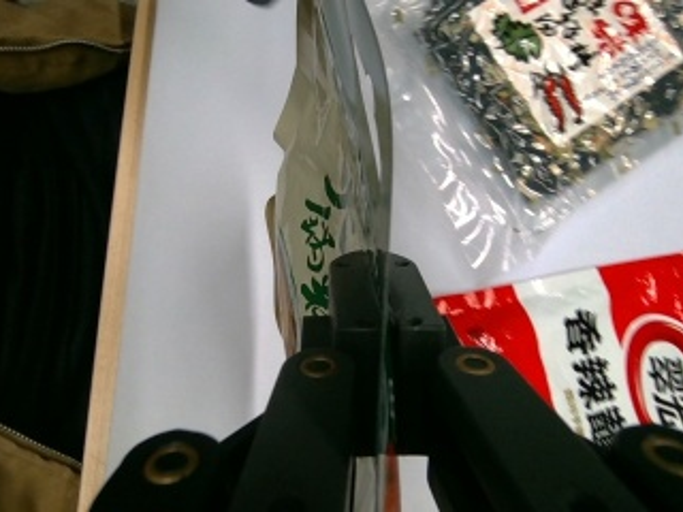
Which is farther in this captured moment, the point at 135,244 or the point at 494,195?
the point at 494,195

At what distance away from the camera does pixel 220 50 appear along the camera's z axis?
0.27 m

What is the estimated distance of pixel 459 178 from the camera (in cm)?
27.9

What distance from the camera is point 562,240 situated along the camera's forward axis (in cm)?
29.0

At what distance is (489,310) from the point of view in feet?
0.87

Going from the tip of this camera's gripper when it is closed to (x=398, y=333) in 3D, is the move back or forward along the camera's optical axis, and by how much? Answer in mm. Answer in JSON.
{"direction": "back", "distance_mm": 34}

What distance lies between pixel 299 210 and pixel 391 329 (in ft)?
0.28

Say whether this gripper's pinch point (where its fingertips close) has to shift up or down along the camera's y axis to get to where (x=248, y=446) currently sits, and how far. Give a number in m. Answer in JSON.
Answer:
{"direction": "down", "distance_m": 0.020}

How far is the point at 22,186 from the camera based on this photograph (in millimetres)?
277

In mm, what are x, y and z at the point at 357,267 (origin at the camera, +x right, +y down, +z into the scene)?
(4, 3, 103)

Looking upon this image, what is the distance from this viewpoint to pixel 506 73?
0.28 metres

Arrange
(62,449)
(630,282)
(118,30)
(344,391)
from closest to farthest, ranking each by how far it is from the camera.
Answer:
(344,391)
(62,449)
(630,282)
(118,30)

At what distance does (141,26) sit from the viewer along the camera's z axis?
0.905ft

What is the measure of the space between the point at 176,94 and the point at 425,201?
0.518 ft

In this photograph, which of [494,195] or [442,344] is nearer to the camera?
[442,344]

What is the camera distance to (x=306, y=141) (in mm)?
142

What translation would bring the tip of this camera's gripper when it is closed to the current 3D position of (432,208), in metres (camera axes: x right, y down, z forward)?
(0.048, -0.035, 0.165)

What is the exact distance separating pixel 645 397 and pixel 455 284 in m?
0.13

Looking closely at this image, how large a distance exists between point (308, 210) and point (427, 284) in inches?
5.40

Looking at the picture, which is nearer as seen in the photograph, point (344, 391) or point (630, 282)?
point (344, 391)

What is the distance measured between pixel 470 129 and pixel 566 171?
0.212ft

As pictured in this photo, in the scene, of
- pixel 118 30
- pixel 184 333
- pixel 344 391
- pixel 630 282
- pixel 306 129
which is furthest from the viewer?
pixel 118 30

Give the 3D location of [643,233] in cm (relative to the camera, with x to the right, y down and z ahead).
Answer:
(19.3, -1.4, 30.0)

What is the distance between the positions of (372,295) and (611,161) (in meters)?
0.27

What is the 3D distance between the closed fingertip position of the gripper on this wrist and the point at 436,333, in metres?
0.04

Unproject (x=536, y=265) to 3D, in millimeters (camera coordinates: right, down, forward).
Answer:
(119, 6, 284)

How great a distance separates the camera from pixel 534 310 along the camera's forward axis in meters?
0.27
